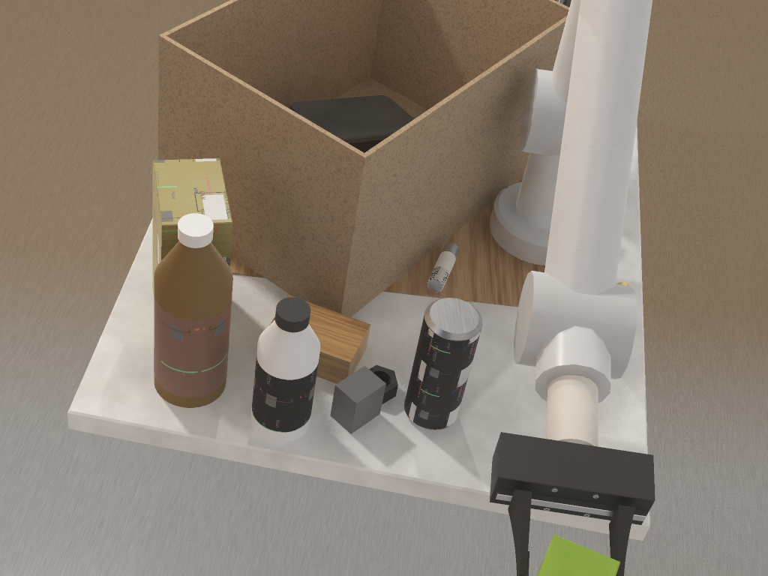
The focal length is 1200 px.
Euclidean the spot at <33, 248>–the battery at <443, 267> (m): 1.5
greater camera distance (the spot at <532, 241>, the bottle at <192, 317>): spot at <532, 241>
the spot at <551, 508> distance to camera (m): 1.0
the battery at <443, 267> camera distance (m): 1.3
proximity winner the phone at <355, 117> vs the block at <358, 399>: block
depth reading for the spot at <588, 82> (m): 1.1
